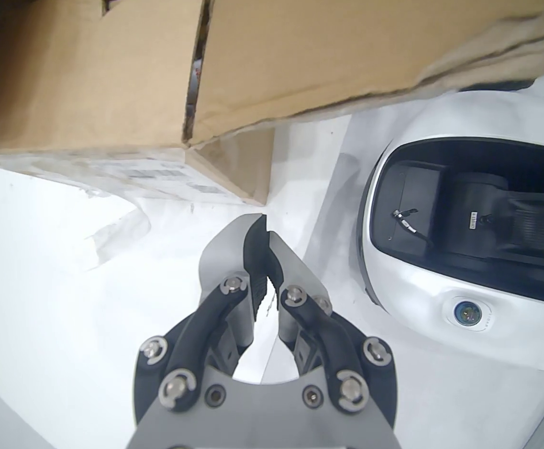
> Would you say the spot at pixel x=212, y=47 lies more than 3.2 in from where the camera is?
yes
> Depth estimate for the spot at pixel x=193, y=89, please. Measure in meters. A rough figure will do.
0.11 m
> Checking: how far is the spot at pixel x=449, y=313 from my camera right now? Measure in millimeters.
438 mm
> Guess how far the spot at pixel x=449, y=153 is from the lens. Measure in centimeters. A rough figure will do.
52 cm
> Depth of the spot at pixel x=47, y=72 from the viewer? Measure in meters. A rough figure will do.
0.12 m
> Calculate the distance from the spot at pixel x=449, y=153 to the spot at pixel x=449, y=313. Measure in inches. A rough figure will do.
14 in
